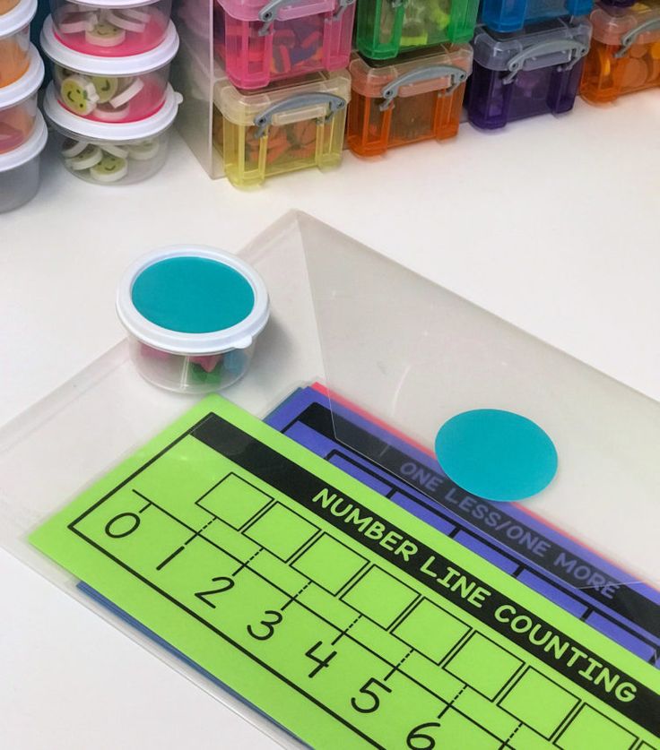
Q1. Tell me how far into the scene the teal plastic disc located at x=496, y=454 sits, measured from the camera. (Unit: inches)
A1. 34 in

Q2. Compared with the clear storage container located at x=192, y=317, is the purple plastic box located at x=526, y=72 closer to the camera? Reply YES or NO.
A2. NO

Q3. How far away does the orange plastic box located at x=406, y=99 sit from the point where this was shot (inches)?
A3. 39 in

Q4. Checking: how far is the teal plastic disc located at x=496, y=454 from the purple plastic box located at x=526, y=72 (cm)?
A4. 25 cm

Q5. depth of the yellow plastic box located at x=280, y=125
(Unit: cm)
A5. 96 cm

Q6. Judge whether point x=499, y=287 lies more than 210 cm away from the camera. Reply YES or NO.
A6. NO

